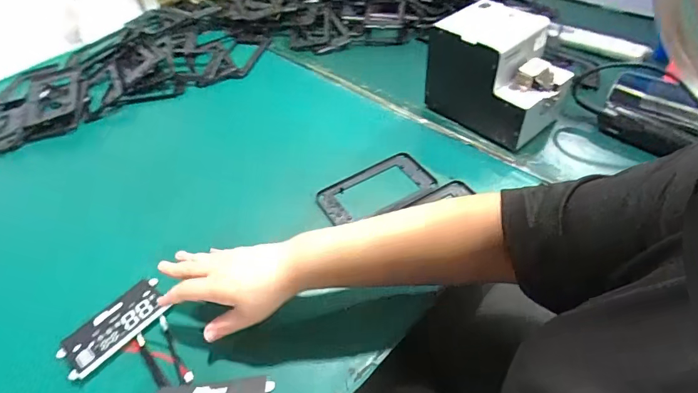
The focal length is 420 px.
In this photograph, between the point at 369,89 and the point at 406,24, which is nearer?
the point at 369,89

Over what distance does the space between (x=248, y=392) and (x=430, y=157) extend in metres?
0.41

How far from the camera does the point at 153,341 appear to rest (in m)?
0.47

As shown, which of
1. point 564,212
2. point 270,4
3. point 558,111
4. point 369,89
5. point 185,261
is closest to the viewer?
point 564,212

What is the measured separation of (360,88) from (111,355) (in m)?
0.56

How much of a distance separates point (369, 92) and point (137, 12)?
0.78 m

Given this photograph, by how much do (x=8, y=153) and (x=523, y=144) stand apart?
2.913 feet

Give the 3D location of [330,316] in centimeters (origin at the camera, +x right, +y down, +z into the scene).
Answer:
(-2.1, 13.5, 47.6)

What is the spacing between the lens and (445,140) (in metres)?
0.67

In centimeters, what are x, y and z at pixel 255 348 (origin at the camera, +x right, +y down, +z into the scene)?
(-10.1, 16.4, 45.7)

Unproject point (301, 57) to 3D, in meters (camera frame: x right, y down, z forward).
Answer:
(-0.099, -0.288, 0.880)

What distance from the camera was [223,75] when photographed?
840 mm

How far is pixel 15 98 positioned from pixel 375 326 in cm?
86.5

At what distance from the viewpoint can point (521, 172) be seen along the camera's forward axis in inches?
23.67

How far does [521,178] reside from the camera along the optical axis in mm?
593

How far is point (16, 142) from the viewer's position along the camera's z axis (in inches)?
30.20

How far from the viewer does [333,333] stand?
46.9 centimetres

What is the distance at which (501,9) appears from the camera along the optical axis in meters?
0.66

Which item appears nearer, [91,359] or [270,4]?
[91,359]

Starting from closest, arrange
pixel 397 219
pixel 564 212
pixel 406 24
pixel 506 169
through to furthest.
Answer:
pixel 564 212, pixel 397 219, pixel 506 169, pixel 406 24

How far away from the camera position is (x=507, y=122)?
64.6 cm

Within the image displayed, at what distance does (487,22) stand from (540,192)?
39.1 cm

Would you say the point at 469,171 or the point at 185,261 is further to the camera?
the point at 469,171
